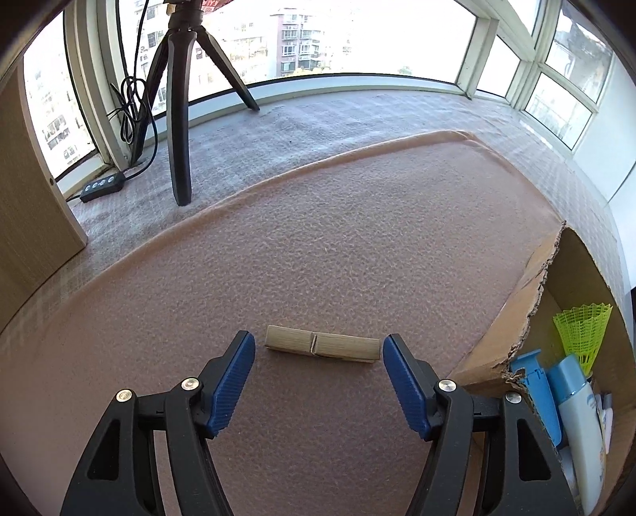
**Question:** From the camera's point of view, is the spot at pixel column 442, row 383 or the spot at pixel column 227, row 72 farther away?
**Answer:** The spot at pixel column 227, row 72.

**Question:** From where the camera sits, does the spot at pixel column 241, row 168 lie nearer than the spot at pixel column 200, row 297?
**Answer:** No.

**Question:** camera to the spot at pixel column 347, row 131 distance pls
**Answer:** 26.1 centimetres.

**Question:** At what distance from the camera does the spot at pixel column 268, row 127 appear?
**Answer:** 25.4 centimetres.

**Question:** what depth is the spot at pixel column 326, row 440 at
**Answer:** 10.4 centimetres.

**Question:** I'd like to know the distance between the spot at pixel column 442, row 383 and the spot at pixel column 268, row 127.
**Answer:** 29.9 centimetres.

